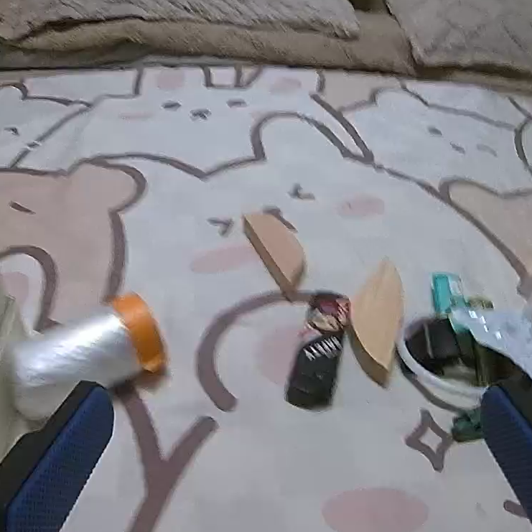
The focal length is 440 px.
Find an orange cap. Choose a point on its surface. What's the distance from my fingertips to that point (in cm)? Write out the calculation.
Where the fingertips would meet: at (291, 374), depth ≈ 13.1 cm
Orange cap: at (138, 333), depth ≈ 21.5 cm
Forward = object depth − fingertip depth = 21.5 − 13.1 = 8.4 cm
Right of the fingertips ≈ -7.9 cm
Down from the fingertips ≈ 0.3 cm
Straight-line distance = √(forward² + right² + down²) = √(8.4² + (-7.9)² + 0.3²) = 11.5 cm
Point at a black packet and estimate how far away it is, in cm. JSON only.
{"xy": [317, 356], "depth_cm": 23.9}
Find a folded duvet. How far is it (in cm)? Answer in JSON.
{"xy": [154, 11], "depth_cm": 65.2}
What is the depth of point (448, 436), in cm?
20.9
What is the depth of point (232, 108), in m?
0.531
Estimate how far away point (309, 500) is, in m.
0.181
